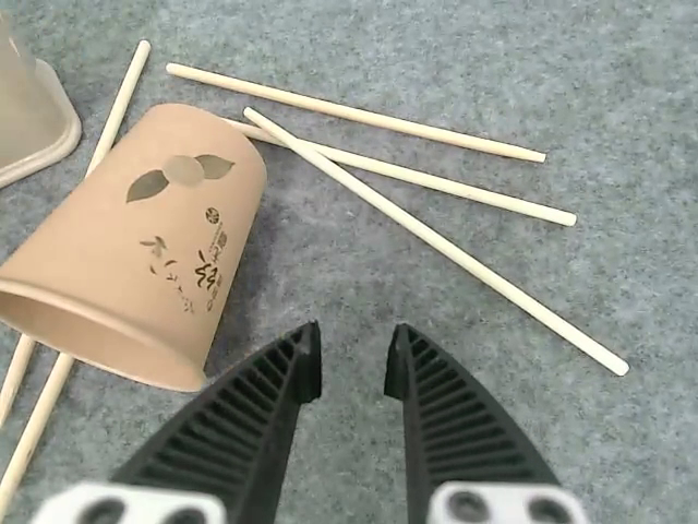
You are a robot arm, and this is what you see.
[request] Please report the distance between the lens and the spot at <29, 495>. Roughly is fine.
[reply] 7 inches
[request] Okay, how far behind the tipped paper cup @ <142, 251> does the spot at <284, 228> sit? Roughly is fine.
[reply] 3 inches
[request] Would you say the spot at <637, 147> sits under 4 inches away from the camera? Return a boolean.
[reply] false
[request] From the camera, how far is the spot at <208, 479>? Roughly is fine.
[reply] 3 inches
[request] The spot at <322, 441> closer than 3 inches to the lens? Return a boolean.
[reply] false
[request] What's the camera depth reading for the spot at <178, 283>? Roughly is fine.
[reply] 6 inches
